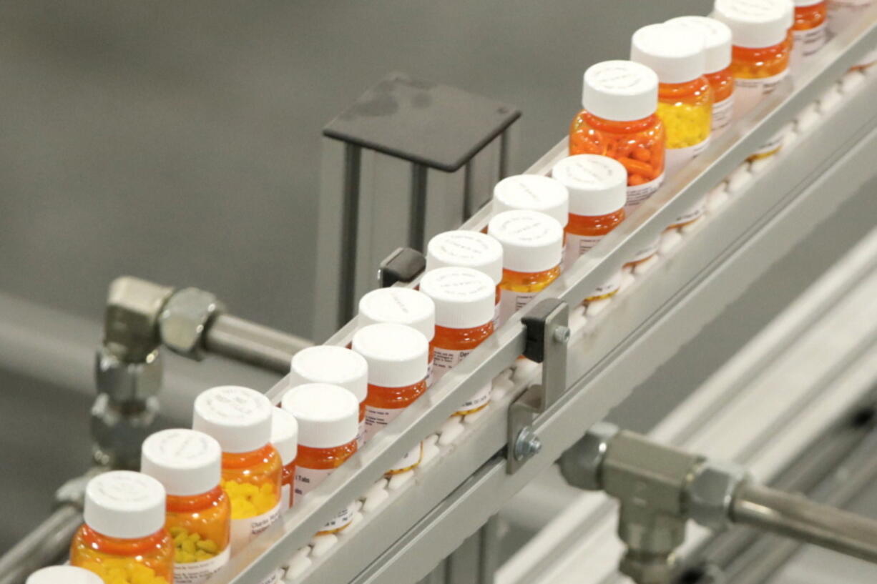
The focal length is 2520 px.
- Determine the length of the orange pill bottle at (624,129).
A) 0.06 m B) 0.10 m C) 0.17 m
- B
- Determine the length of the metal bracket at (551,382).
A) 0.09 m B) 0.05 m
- A
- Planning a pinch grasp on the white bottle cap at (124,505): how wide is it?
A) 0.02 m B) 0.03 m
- B
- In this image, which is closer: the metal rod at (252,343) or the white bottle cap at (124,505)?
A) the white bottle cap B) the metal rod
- A
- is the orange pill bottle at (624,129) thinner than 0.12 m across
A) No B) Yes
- B
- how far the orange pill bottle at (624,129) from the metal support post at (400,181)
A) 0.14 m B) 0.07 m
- A
